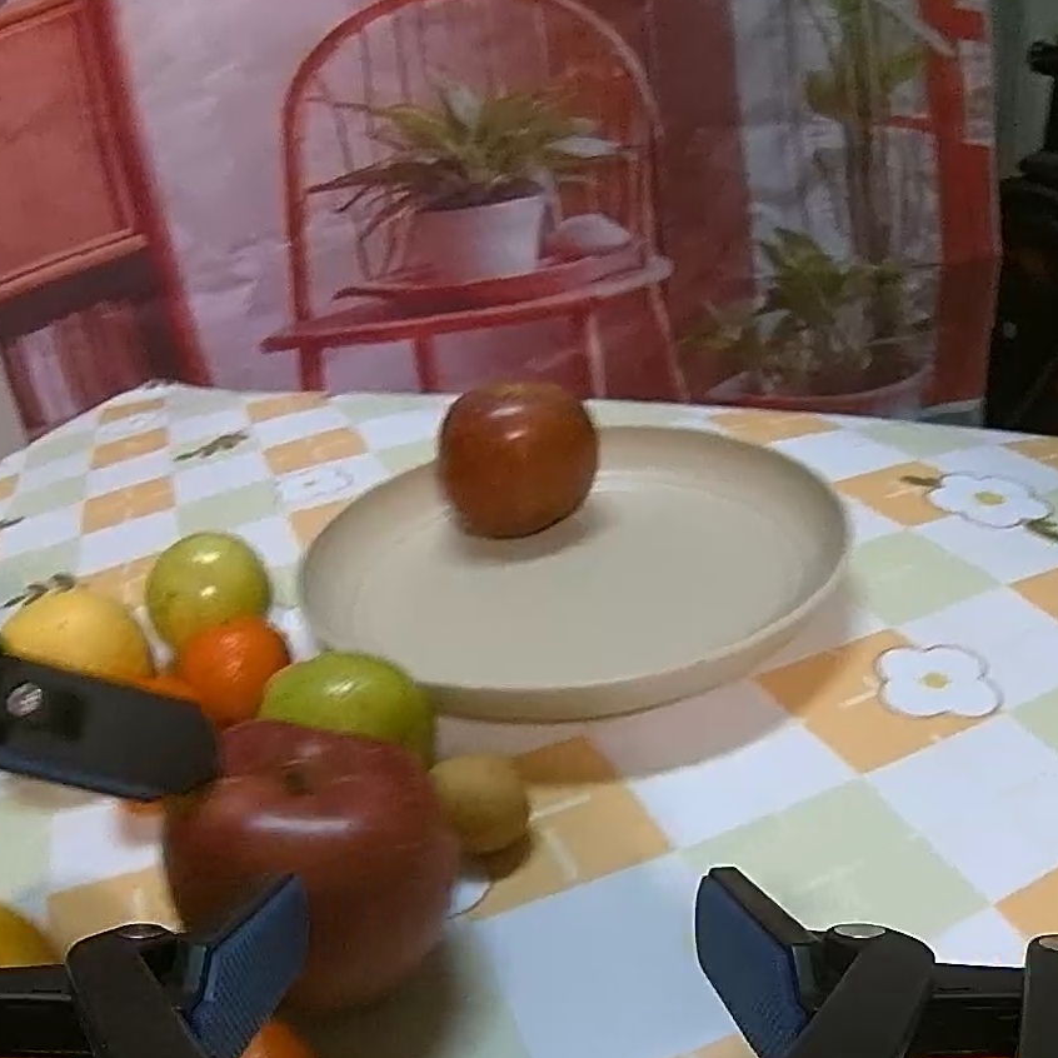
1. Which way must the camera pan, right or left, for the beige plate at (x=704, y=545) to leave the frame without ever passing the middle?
left
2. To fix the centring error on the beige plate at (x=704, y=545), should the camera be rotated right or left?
right
